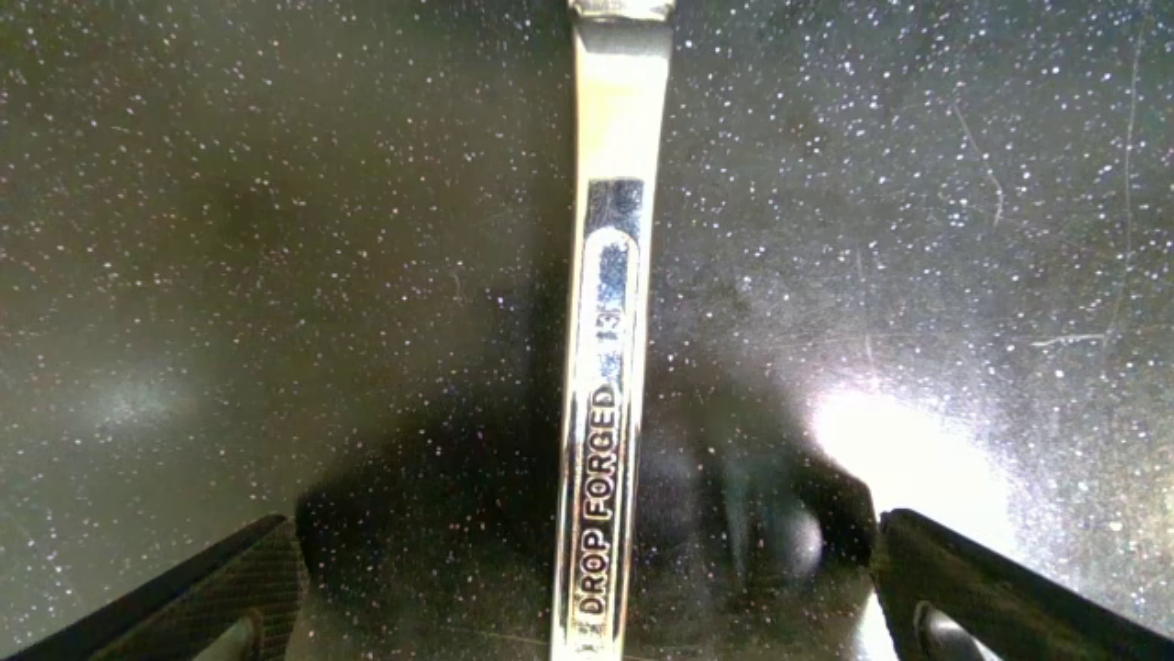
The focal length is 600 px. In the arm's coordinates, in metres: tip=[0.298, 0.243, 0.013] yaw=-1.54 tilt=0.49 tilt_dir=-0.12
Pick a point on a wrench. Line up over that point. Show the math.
Wrench: pixel (606, 369)
Where the gripper would land: (575, 549)
Error right in the picture ≈ 0.005 m
Error up in the picture ≈ 0.030 m
Picture right, in the arm's axes = (cos(yaw), sin(yaw)) = (cos(-1.54), sin(-1.54)) = (0.031, -1.000)
Picture up, in the arm's axes = (-sin(yaw), cos(yaw)) = (1.000, 0.031)
Move = error right * picture right + error up * picture up = 0.005 * (0.031, -1.000) + 0.030 * (1.000, 0.031) = (0.030, -0.004) m
Goal = tip + move = (0.298, 0.243) + (0.030, -0.004) = (0.328, 0.239) m
Length of the move = sqrt(0.030^2 + (-0.004)^2) = 0.030 m
Lined up before moving (within 0.02 m)? 0.030 >= 0.02, so no
